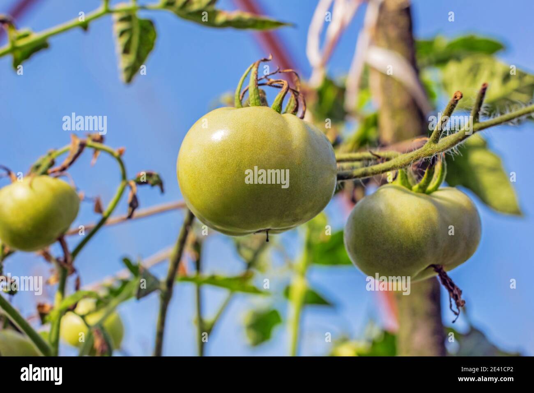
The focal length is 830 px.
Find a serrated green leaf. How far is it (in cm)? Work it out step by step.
Location: (227, 18)
Opposite edges: (169, 7), (288, 24)
Size in the image = sqrt((288 - 169)**2 + (24 - 7)**2) = 120 px
True size ~ 7.1 cm
Distance from the camera = focal length * true size / size in the image = 830 * 7.1 / 120 = 49.1 cm
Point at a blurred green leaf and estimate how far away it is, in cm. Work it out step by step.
Location: (224, 282)
Opposite edges: (178, 277), (268, 293)
Size in the image = sqrt((268 - 178)**2 + (293 - 277)**2) = 91 px
True size ~ 6.4 cm
Distance from the camera = focal length * true size / size in the image = 830 * 6.4 / 91 = 58.4 cm
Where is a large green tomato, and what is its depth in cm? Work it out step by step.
Location: (242, 163)
Opposite edges: (177, 166), (335, 174)
Size in the image = sqrt((335 - 177)**2 + (174 - 166)**2) = 158 px
True size ~ 7.0 cm
Distance from the camera = focal length * true size / size in the image = 830 * 7.0 / 158 = 36.8 cm
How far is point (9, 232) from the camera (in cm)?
44.9
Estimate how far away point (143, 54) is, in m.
0.509
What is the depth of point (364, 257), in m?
0.393
